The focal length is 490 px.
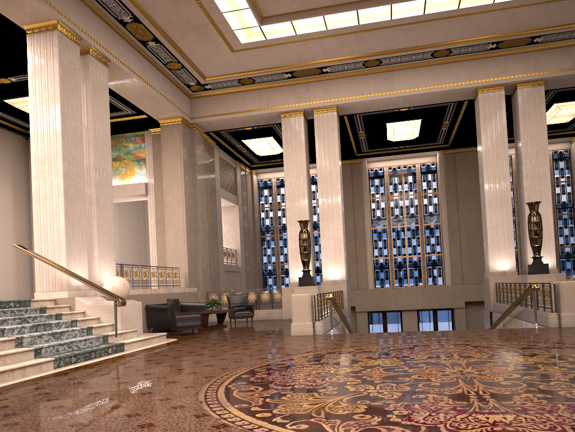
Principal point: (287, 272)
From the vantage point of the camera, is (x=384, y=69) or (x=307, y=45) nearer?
(x=307, y=45)

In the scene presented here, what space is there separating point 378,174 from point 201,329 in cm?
1293

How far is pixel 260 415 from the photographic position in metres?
3.71

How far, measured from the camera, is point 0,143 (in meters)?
15.5

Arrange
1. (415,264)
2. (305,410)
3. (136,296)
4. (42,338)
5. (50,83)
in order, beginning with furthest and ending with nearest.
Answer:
(415,264) > (136,296) > (50,83) > (42,338) > (305,410)

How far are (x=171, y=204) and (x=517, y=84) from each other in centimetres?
1062

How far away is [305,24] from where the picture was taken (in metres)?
12.0

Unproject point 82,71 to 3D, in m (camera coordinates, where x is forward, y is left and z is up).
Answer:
(10.71, 4.44, 4.35)

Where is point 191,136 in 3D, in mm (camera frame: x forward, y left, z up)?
(15949, 3086, 4392)

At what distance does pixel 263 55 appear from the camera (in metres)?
13.6

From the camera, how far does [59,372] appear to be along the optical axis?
6.43 m

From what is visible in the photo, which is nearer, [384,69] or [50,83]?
[50,83]

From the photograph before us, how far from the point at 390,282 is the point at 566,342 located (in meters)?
15.0

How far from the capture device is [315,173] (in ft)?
73.8

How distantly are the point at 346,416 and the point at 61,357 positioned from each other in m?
4.83

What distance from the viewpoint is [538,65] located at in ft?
44.8

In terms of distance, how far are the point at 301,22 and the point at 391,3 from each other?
2.14 meters

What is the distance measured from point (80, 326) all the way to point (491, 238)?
11.0 metres

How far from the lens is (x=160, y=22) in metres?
11.6

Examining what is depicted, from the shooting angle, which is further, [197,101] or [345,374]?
[197,101]

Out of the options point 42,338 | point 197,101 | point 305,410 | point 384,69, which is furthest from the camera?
point 197,101

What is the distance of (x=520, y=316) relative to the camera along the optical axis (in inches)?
424

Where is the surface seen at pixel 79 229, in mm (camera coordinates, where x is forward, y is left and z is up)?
(9984, 4199, 880)
